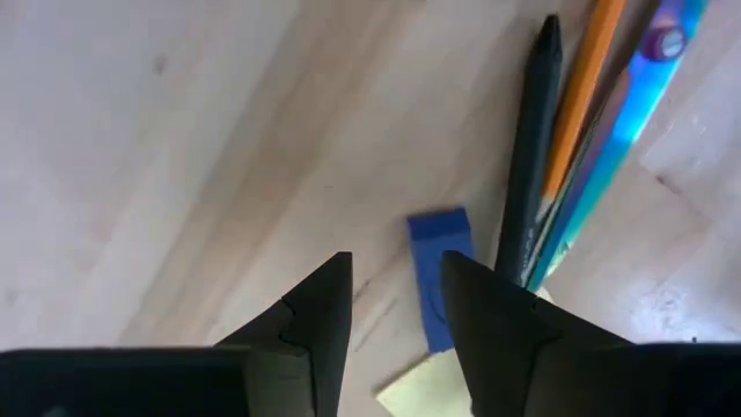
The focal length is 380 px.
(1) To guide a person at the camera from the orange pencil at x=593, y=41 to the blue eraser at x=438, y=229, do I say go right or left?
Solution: left
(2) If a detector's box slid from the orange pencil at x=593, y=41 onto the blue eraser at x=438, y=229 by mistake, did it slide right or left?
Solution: left
